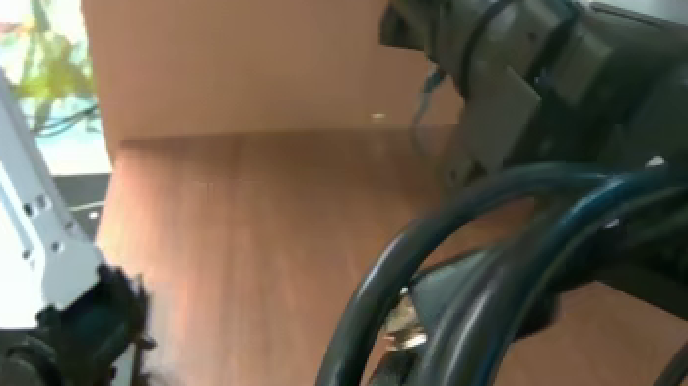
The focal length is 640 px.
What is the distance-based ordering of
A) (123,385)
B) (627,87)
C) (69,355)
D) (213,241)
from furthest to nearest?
(213,241), (123,385), (69,355), (627,87)

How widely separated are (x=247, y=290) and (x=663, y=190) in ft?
2.06

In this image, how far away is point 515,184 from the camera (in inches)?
4.82

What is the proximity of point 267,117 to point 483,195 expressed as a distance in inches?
36.01

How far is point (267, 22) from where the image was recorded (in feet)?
3.06

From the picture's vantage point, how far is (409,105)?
1.05 metres

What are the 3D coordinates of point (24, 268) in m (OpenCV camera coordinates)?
(-0.186, 0.044, 0.410)

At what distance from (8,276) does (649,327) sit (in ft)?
1.94

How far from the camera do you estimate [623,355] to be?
0.63 meters

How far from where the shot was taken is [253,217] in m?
0.83

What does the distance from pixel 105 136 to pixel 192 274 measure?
36.6 centimetres

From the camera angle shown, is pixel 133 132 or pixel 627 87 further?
pixel 133 132

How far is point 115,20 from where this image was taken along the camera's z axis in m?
0.91

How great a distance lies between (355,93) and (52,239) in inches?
25.84

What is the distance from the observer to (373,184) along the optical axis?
0.91 metres

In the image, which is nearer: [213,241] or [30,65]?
[213,241]

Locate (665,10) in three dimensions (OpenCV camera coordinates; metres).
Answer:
(0.093, -0.052, 0.171)

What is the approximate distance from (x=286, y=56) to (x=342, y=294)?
41.4 centimetres

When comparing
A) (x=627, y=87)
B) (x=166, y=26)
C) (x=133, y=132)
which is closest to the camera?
(x=627, y=87)

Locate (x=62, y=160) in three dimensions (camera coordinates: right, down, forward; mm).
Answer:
(-1026, -126, 2531)

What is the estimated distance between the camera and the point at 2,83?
39.4cm

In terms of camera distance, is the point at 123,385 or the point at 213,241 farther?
the point at 213,241

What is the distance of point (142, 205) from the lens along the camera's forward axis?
0.85 m
